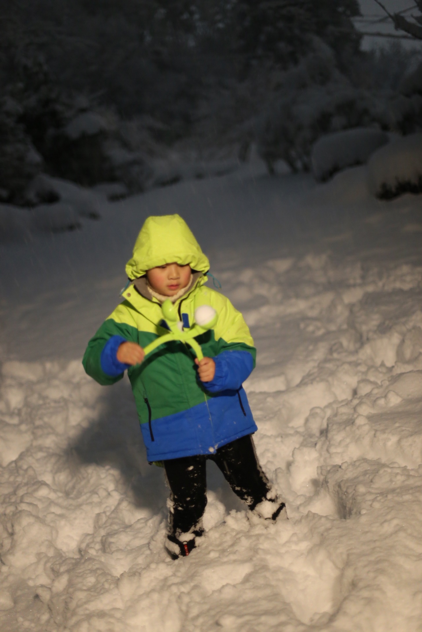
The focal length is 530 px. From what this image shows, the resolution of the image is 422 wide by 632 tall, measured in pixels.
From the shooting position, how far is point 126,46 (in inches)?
922

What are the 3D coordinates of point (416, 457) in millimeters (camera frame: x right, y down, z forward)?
(849, 585, 2203)

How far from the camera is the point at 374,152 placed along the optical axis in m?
9.60

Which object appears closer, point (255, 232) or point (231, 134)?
point (255, 232)

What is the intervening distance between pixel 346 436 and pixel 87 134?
15593 millimetres

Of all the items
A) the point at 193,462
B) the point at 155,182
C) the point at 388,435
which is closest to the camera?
the point at 193,462

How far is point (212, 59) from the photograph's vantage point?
23.8 m

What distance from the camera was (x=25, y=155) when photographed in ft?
43.1

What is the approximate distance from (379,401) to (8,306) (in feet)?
15.2

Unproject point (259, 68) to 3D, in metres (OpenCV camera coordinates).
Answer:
(1.97, -10.07, 21.70)

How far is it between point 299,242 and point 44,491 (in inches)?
183

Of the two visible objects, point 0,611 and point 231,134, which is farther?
point 231,134

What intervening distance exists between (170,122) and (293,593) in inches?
954

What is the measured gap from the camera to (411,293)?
157 inches

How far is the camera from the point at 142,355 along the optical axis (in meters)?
1.68

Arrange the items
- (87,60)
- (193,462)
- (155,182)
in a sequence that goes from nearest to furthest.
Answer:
(193,462), (155,182), (87,60)

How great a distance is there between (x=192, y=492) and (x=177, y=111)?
79.6 ft

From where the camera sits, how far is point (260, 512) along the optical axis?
6.67 ft

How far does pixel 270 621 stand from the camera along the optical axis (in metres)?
1.63

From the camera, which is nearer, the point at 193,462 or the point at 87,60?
the point at 193,462

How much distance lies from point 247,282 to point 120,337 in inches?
132

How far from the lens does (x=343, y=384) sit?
3.06 metres

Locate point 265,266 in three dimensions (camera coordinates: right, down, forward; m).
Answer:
(0.56, -0.52, 5.53)
